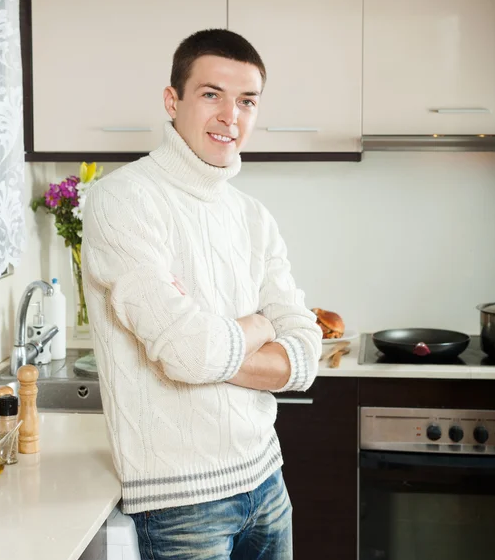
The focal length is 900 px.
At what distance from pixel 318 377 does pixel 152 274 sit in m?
1.19

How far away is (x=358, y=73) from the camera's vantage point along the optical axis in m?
2.75

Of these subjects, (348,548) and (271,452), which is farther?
(348,548)

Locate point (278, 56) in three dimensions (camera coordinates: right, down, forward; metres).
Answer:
(0.10, -0.69, 2.75)

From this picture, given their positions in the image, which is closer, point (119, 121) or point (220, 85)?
point (220, 85)

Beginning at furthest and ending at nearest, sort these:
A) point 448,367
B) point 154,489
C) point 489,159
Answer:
point 489,159, point 448,367, point 154,489

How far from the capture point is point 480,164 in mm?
3109

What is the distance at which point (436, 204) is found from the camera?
3.13 meters

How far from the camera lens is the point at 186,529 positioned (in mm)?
1615

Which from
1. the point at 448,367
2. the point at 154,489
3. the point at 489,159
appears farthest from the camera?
the point at 489,159

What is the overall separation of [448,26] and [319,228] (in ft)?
2.68

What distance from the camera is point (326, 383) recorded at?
2643 mm

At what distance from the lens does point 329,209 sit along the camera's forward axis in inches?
125

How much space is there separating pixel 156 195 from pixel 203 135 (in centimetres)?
16

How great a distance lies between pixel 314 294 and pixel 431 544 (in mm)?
949

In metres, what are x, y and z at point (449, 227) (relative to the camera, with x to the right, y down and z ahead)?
(0.71, -0.18, 3.14)

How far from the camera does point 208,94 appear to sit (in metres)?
1.77

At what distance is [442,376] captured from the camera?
8.53 feet

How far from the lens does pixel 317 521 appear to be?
2.70 metres

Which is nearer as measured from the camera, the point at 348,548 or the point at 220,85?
the point at 220,85

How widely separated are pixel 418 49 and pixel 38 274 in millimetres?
1455

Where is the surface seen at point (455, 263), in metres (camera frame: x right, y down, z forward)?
(0.73, -0.06, 3.15)

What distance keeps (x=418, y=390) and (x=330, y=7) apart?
1184 mm
